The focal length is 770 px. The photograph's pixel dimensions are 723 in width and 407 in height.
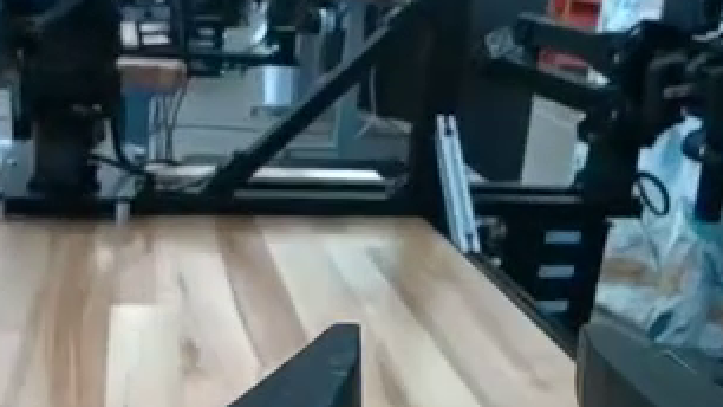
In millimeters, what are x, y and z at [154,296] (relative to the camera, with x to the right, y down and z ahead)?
(-155, 71, 586)

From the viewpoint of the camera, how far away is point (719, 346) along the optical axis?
2.465 m

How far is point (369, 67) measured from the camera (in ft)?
2.506

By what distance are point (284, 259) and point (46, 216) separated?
9.21 inches

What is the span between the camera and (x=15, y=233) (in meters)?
0.684

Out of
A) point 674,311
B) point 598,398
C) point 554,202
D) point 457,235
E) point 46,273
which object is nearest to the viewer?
point 598,398

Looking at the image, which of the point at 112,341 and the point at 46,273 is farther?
the point at 46,273

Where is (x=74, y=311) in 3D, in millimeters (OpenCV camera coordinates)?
(-201, 76, 548)

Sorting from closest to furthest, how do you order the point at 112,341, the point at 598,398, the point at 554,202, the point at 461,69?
1. the point at 598,398
2. the point at 112,341
3. the point at 461,69
4. the point at 554,202

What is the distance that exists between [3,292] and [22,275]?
0.103 ft

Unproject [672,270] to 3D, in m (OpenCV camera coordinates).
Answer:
(1.071, 0.232, 2.566)

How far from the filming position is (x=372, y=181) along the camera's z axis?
2.881ft

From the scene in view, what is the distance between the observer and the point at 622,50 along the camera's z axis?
83.5 cm

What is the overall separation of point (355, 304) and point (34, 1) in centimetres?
32.7

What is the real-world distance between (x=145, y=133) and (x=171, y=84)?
159 millimetres

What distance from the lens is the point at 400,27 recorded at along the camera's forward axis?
76.4 cm

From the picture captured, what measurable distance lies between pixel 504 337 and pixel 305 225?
27.0 centimetres

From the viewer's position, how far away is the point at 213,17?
2265 mm

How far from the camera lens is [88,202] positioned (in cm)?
73.3

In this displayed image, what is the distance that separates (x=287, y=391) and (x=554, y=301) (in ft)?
2.857

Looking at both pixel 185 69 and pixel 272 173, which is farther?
pixel 185 69

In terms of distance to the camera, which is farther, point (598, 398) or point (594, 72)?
point (594, 72)

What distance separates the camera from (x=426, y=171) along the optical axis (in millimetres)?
816
